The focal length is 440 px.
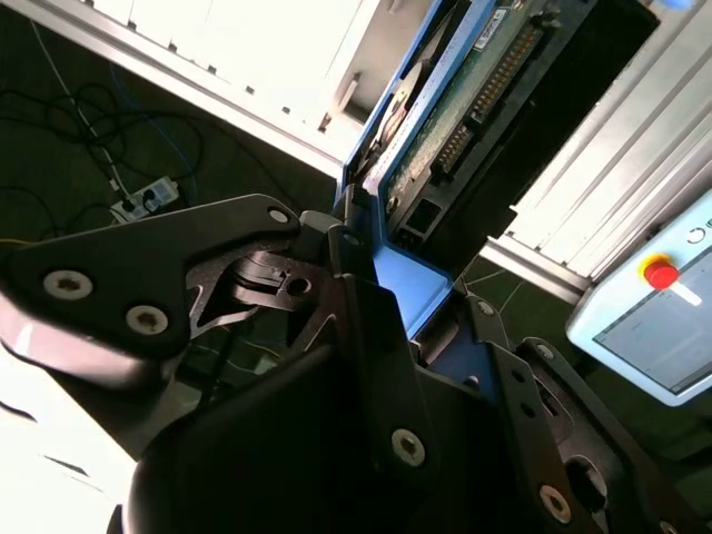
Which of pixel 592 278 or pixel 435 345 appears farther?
pixel 592 278

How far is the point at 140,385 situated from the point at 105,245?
2.7 cm

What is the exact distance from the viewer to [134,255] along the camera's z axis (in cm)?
7.8

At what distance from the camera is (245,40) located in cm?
40.5

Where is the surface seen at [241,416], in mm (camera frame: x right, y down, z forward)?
(-17, 23, 65)

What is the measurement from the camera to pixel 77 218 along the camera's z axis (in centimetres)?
140.5

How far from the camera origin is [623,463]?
9.4 centimetres

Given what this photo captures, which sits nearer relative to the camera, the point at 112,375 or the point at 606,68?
the point at 112,375

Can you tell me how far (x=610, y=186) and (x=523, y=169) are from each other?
41.8cm

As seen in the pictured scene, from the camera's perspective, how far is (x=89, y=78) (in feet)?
3.966

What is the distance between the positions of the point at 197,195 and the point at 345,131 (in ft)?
3.418

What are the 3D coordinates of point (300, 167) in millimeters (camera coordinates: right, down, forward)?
(-160, -291, 1317)

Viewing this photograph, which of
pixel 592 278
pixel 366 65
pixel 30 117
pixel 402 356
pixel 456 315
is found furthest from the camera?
pixel 30 117

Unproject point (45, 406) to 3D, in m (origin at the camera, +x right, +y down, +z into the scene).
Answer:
(-0.048, 0.022, 0.067)

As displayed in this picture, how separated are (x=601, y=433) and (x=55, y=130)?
1.563 meters

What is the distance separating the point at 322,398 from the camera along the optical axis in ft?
0.245

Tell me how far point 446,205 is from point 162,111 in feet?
4.363

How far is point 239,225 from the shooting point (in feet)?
0.328

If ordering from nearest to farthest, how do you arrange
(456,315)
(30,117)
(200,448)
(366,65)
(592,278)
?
1. (200,448)
2. (456,315)
3. (366,65)
4. (592,278)
5. (30,117)

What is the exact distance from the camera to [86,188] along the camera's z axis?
1.360 metres

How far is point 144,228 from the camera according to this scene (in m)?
0.085

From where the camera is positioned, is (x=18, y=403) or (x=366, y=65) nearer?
(x=18, y=403)

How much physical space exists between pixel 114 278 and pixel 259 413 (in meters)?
0.033
